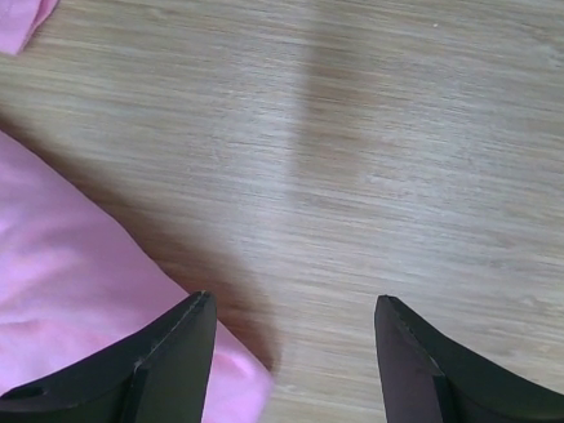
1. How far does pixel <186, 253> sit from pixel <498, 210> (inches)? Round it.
Estimated: 7 in.
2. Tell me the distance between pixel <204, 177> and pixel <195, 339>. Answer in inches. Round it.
Looks like 6 in.
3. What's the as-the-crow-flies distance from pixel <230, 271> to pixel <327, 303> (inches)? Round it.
roughly 2 in
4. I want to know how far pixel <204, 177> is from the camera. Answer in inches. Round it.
Roughly 10 in.
